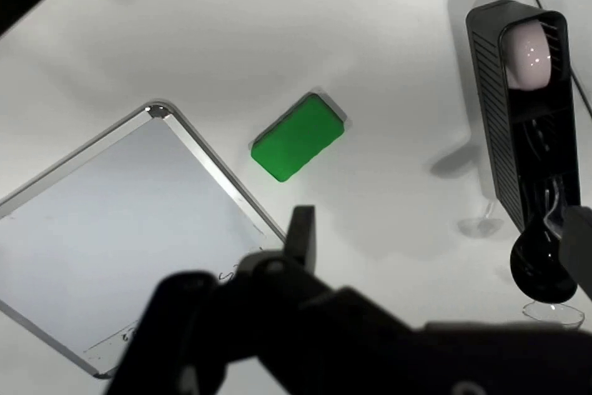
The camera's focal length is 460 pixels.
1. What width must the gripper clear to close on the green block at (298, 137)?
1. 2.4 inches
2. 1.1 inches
1. 2.4 inches
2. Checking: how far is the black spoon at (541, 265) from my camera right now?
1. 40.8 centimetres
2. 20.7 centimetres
1. 40.8 centimetres
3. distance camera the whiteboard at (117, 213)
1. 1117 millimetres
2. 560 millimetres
2. 560 millimetres
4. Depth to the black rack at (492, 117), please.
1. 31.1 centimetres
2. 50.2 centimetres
2. 50.2 centimetres
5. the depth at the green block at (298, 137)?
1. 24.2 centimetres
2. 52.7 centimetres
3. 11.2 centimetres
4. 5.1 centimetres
2. 52.7 centimetres
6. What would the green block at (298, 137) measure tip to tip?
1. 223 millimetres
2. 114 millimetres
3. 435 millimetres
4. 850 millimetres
2. 114 millimetres
